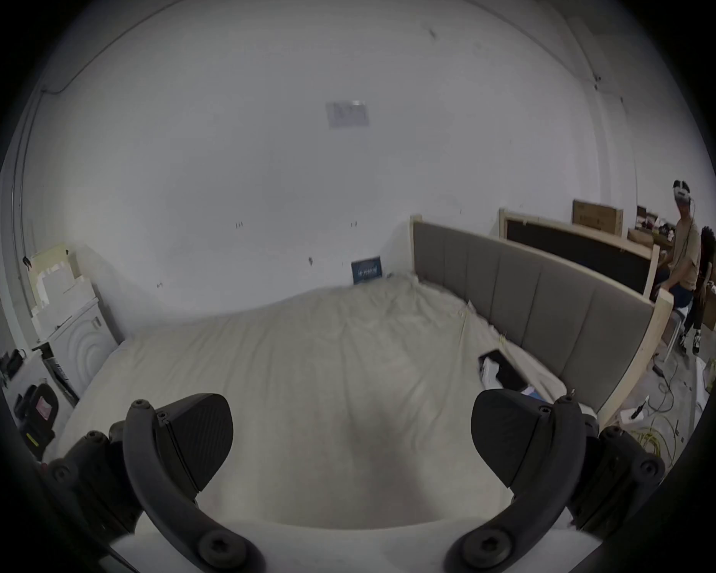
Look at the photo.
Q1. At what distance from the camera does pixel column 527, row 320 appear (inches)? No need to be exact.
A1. I'd estimate 20 inches.

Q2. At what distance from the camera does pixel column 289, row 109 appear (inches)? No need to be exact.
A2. I'd estimate 34 inches.

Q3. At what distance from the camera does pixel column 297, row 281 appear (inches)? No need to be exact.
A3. I'd estimate 48 inches.

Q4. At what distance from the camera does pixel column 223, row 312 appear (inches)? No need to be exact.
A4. I'd estimate 45 inches.

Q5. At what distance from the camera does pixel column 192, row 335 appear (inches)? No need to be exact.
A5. I'd estimate 35 inches.

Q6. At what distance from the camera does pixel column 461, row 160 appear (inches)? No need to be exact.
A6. I'd estimate 47 inches.

